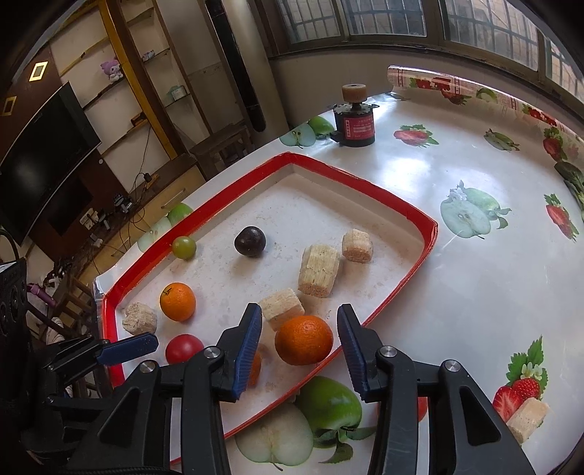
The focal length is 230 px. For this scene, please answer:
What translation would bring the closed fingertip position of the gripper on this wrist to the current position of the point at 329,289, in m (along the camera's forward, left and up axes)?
(0.029, -0.021, 0.010)

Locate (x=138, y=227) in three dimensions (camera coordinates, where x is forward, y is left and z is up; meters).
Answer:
(1.370, 1.187, 0.179)

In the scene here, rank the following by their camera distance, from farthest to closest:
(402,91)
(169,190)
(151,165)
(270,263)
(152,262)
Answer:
(151,165) → (169,190) → (402,91) → (152,262) → (270,263)

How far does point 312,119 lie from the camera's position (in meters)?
0.33

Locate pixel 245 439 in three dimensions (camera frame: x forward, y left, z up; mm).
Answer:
(116, 38, -134)

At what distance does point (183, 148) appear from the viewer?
164.0 cm

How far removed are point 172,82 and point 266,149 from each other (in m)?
1.85

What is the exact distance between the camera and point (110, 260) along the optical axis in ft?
4.21

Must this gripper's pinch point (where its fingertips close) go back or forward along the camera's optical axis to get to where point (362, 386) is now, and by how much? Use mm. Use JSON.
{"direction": "back", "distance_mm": 62}

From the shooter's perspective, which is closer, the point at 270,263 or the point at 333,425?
the point at 333,425

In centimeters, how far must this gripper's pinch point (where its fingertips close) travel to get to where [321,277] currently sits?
3.5

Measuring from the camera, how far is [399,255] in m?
0.18

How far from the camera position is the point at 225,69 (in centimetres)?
130.4

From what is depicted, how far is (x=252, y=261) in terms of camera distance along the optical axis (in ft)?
0.68

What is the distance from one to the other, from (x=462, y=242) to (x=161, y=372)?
0.23 m

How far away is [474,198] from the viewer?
19.2cm

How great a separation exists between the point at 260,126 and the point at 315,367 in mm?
1960

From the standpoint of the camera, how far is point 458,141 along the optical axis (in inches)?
10.34

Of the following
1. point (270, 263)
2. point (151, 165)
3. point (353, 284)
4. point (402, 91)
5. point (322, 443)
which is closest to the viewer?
point (322, 443)

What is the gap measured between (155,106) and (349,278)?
1987 mm

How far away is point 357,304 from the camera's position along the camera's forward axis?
0.16 meters

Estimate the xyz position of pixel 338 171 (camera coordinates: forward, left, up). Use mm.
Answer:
(215, -42, 81)

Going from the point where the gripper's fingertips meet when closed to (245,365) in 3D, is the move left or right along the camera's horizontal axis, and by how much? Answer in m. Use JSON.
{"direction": "left", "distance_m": 0.022}

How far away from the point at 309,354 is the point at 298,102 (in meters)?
2.08

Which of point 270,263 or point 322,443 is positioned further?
point 270,263

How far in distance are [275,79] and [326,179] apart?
6.644 feet

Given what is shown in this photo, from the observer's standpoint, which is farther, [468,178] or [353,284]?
[468,178]
